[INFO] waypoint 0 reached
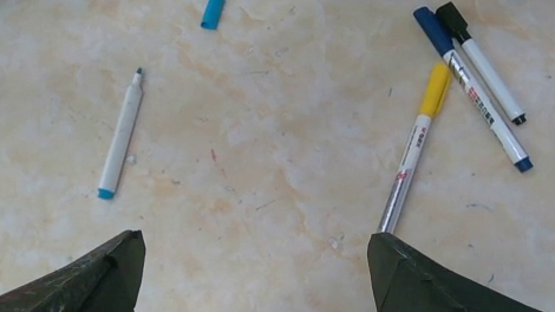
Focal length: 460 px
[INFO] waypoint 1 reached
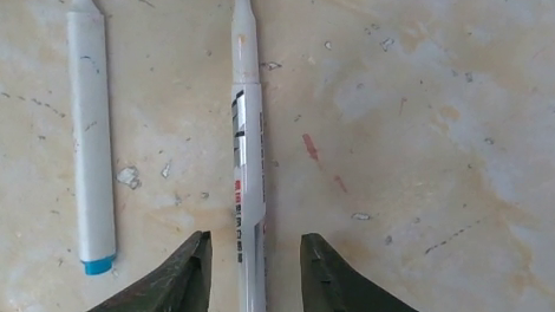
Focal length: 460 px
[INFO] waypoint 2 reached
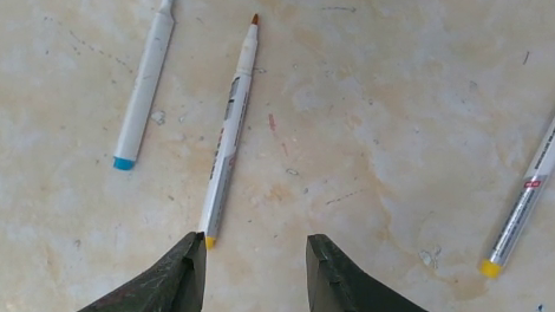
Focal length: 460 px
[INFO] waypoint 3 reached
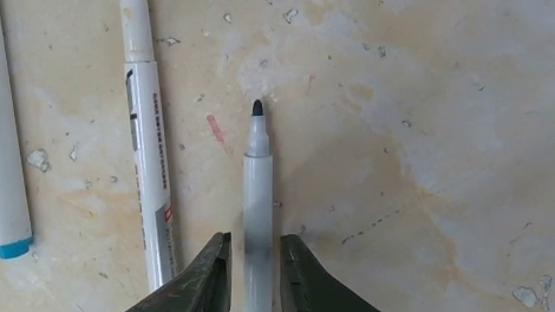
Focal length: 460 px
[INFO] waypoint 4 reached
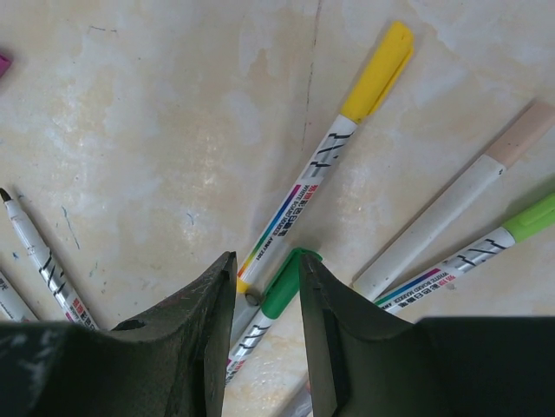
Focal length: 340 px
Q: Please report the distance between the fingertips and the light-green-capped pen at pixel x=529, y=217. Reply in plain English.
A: Distance from the fingertips to the light-green-capped pen at pixel x=529, y=217: 12.2 centimeters.
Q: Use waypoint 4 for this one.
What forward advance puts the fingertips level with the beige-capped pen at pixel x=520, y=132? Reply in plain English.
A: Measured along the approach axis, the fingertips are short of the beige-capped pen at pixel x=520, y=132 by 4.2 centimeters.
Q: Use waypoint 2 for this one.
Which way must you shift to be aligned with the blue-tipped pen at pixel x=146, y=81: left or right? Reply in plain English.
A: Horizontally, the blue-tipped pen at pixel x=146, y=81 is offset from the gripper to the left.
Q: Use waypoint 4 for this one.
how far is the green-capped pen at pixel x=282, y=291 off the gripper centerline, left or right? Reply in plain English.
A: With respect to the gripper tips, the lateral displacement of the green-capped pen at pixel x=282, y=291 is 0.6 centimeters right.
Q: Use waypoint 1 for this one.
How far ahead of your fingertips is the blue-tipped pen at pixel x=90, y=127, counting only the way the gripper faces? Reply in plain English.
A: Projected onto the approach axis, the distance from the fingertips to the blue-tipped pen at pixel x=90, y=127 comes to 3.5 centimeters.
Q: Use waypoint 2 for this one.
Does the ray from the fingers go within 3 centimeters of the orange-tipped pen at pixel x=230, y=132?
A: No.
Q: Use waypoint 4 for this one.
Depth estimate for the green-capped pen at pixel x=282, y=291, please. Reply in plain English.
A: From where the picture was taken, the green-capped pen at pixel x=282, y=291 is about 17.3 centimeters away.
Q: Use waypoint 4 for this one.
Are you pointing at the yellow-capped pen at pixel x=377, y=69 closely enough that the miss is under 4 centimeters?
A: No.
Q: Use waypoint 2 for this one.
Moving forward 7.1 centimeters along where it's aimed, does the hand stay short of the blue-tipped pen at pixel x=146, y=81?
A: Yes.
